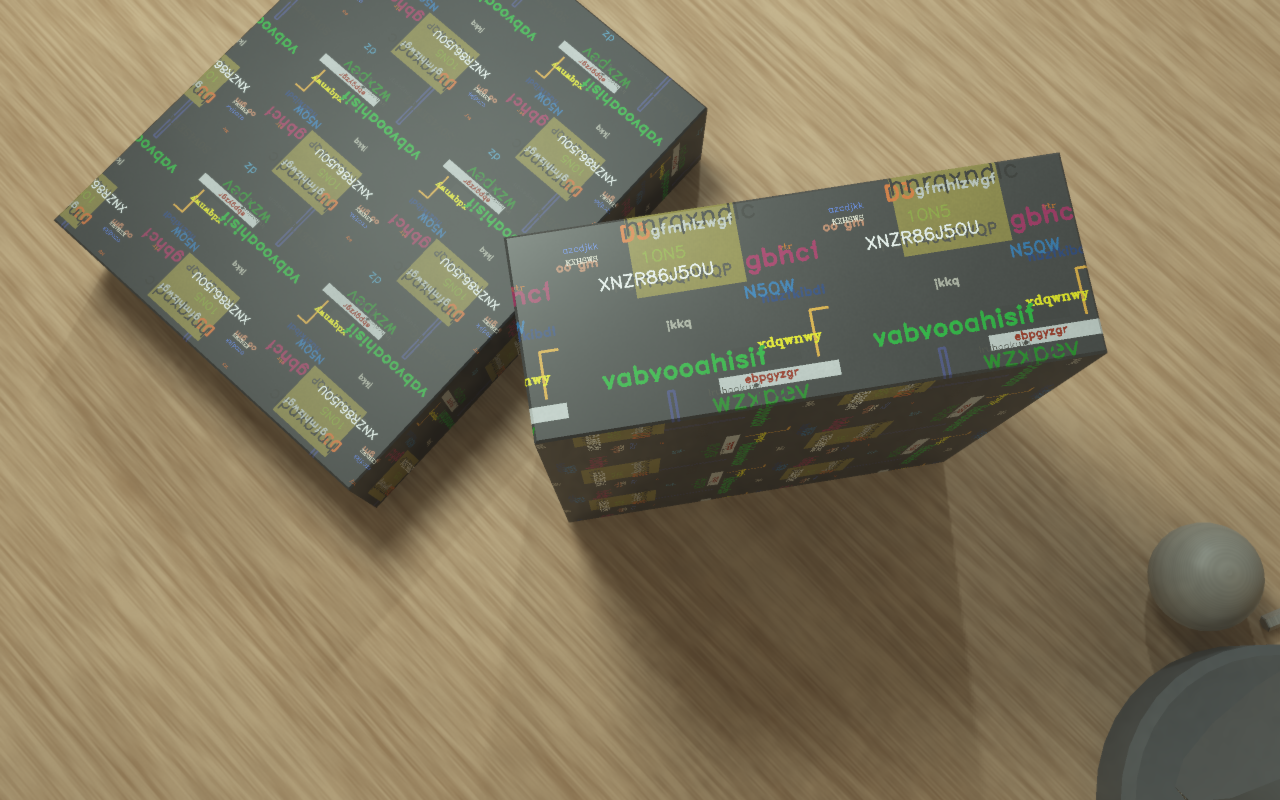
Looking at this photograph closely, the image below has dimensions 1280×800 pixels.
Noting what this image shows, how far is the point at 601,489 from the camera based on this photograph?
1.520 ft

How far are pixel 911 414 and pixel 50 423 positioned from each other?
36.2 cm

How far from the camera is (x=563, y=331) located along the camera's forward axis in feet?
1.183

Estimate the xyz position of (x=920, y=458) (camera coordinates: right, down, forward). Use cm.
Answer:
(11.2, 2.3, 52.6)

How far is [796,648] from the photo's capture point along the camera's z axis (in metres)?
0.536

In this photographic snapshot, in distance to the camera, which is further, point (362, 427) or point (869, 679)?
point (869, 679)

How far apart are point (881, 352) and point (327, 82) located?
0.909 feet

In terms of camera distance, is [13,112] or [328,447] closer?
[328,447]

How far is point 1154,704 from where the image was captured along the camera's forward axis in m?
0.502

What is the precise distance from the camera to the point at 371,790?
52.4cm

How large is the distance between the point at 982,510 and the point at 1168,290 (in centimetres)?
12.8

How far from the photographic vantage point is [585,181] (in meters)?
0.518

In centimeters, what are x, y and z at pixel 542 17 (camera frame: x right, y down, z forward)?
(-3.9, -15.4, 53.1)

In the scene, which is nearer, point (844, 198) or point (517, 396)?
point (844, 198)

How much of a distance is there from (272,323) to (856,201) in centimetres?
24.5

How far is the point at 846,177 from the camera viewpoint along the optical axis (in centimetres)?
57.7

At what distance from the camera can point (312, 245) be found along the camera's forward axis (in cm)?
51.2
